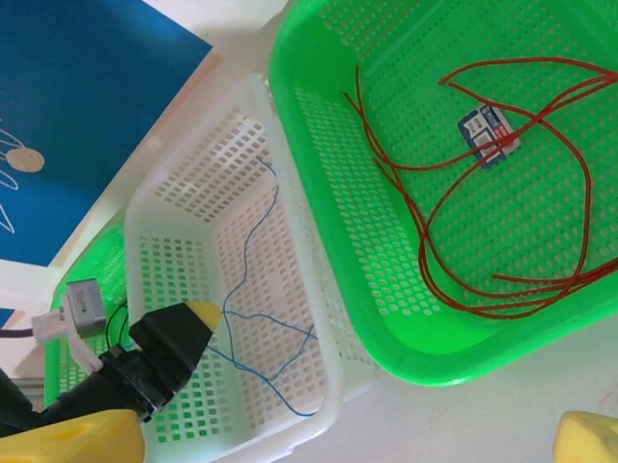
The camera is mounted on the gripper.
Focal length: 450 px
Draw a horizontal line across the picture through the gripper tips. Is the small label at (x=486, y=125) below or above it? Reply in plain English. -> The small label at (x=486, y=125) appears above the gripper tips in the picture.
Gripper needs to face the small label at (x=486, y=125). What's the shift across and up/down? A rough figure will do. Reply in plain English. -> Shift 5 inches to the right and 1 inch up.
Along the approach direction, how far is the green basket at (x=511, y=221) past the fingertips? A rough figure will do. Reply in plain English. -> Still 10 inches.
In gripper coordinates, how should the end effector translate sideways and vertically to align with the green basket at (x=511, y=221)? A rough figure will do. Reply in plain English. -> The in-plane displacement from the gripper axis to the green basket at (x=511, y=221) amounts to 5 inches to the right and 2 inches down.
